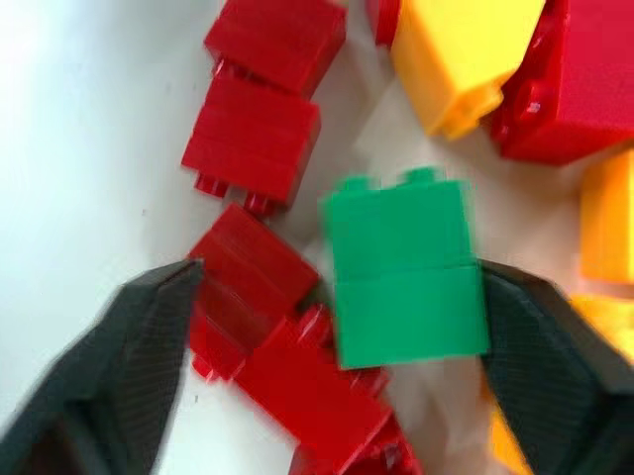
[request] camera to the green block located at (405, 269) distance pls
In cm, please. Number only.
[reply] 8.6
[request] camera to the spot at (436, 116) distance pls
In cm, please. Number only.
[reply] 9.7
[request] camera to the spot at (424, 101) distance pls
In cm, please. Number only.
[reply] 10.0
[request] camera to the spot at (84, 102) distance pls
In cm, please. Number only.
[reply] 12.0
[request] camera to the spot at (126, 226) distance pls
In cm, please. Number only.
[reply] 11.7
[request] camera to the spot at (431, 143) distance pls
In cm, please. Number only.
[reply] 10.8
